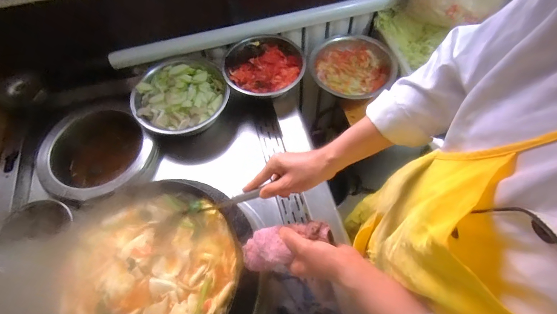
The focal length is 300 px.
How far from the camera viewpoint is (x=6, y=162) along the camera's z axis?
0.78 metres

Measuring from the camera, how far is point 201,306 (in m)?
0.53

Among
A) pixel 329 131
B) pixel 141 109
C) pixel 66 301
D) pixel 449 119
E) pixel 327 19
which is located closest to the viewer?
pixel 449 119

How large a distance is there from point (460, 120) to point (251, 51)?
638 millimetres

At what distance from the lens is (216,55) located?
921 millimetres

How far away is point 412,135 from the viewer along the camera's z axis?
1.447 feet

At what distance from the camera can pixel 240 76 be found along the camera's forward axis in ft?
2.78

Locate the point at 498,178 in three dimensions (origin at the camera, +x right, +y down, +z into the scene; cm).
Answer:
(19.2, 1.8, 25.9)

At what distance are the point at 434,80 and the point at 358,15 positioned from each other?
2.226 feet

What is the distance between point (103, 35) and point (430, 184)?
91.5 cm

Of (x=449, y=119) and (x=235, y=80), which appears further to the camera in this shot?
(x=235, y=80)

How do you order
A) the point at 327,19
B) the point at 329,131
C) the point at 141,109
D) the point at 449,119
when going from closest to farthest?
1. the point at 449,119
2. the point at 141,109
3. the point at 327,19
4. the point at 329,131

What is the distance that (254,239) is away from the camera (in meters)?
0.50

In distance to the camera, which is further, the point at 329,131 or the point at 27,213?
the point at 329,131

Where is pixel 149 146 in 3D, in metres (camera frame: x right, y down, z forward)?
(-0.351, -0.028, 0.806)

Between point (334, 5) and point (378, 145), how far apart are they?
0.66 metres

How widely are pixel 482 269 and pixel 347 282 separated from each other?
0.18 meters

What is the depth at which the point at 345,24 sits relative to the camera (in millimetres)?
969

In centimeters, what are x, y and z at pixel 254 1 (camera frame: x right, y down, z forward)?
(-7.2, -47.3, 90.7)

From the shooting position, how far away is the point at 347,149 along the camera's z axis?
0.45m

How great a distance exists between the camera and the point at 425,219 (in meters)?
0.33

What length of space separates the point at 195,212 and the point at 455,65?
503 millimetres

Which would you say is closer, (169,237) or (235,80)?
(169,237)
